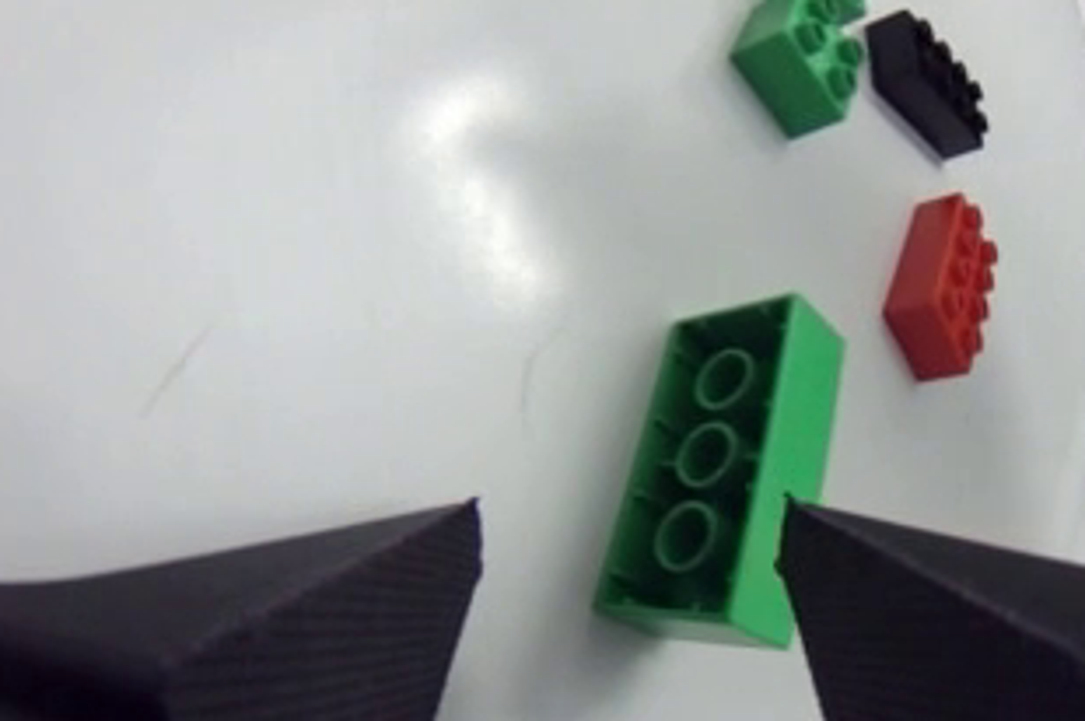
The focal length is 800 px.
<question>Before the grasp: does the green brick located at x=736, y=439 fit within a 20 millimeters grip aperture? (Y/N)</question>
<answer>N</answer>
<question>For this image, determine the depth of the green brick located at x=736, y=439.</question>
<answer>5.8 inches</answer>
